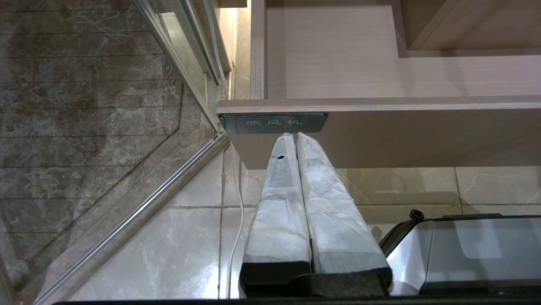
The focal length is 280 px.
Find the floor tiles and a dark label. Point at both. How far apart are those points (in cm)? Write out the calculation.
Floor tiles: pixel (168, 237), depth ≈ 50.8 cm
Dark label: pixel (274, 122), depth ≈ 22.1 cm
Gap across the image ≈ 26.5 cm
Depth gap = 50.8 - 22.1 = 28.7 cm
Distance = √(gap across the image² + depth gap²) = √(26.5² + 28.7²) = 39.1 cm
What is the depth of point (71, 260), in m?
0.478
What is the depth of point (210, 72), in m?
0.493
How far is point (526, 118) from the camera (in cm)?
23.4
